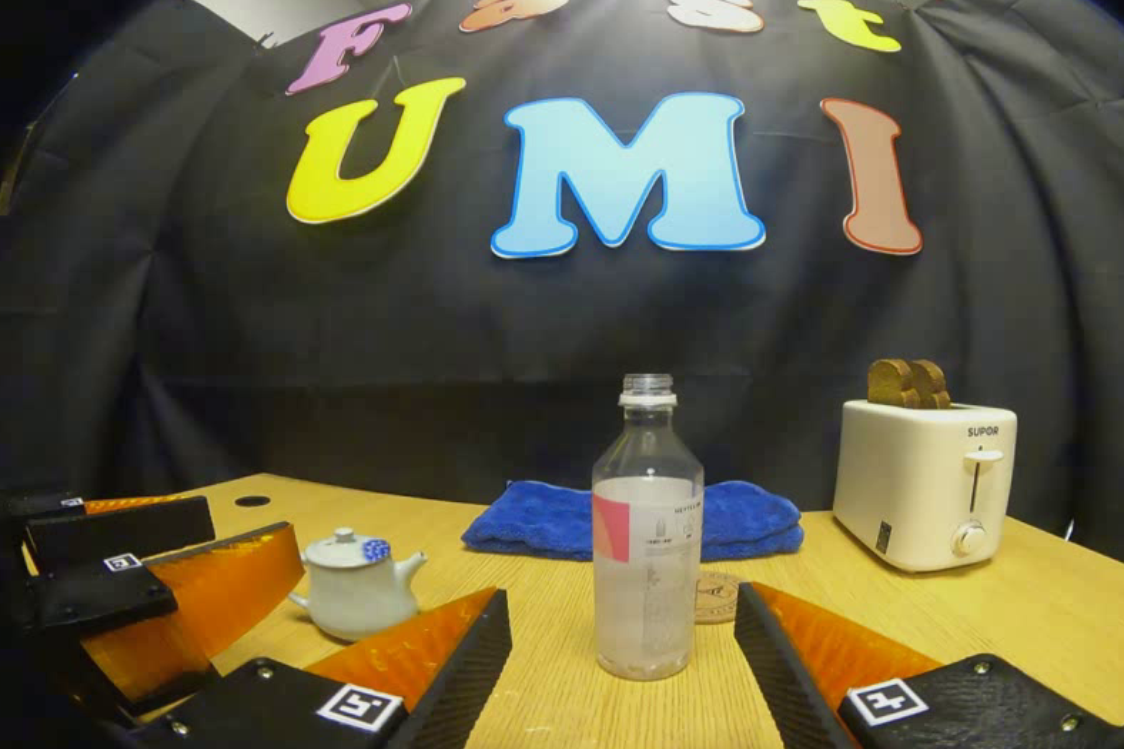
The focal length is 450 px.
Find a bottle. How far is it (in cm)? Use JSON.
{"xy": [645, 474], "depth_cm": 20.9}
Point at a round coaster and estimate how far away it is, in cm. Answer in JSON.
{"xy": [713, 602], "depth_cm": 31.4}
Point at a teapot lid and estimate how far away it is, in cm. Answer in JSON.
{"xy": [347, 548], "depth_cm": 23.6}
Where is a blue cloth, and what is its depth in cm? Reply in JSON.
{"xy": [537, 520], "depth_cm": 45.5}
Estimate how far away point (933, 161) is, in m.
0.511
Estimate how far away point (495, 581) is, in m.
0.358
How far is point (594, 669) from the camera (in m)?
0.234
